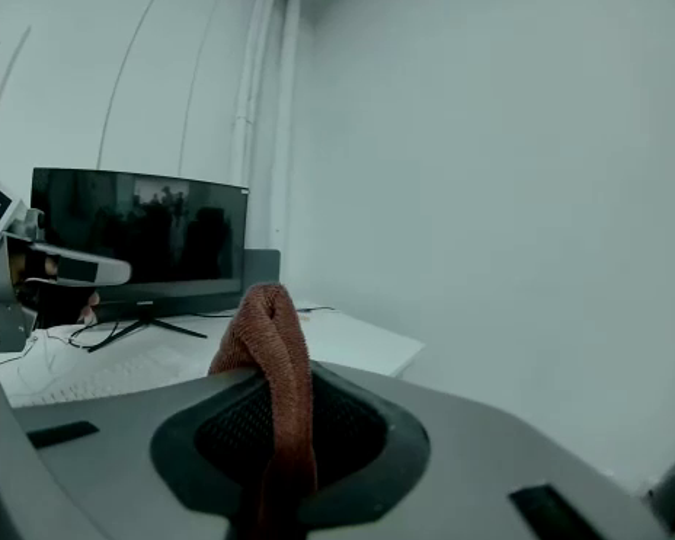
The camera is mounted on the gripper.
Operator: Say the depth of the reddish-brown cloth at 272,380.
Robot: 3.3 inches
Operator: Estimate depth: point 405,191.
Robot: 28.9 inches
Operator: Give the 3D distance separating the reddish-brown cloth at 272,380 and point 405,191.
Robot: 30.3 inches
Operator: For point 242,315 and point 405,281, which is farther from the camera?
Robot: point 405,281
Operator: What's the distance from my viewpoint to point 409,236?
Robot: 29.3 inches
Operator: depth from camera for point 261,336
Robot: 3.4 inches
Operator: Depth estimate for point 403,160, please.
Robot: 28.5 inches
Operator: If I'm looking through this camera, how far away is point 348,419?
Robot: 3.1 inches
